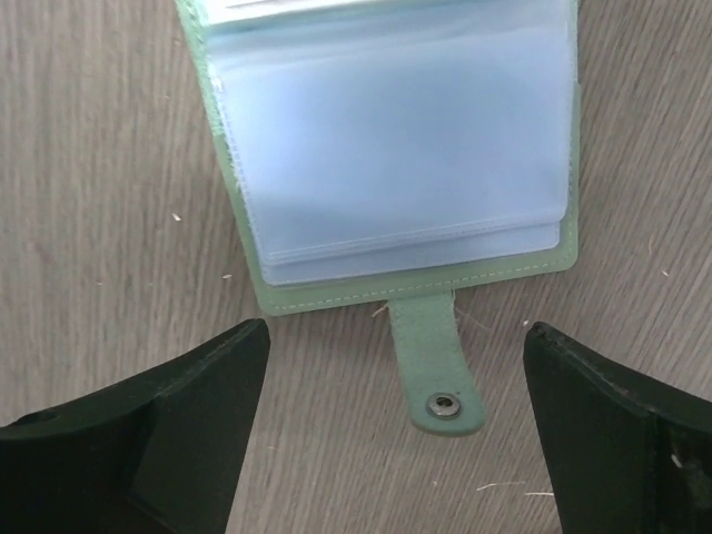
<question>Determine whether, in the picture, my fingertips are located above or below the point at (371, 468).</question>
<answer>Above.</answer>
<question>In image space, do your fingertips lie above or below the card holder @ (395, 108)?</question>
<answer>Below.</answer>
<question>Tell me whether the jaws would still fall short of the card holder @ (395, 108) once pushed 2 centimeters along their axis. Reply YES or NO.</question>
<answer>YES.</answer>
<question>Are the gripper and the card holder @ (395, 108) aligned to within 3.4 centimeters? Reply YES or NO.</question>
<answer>NO.</answer>
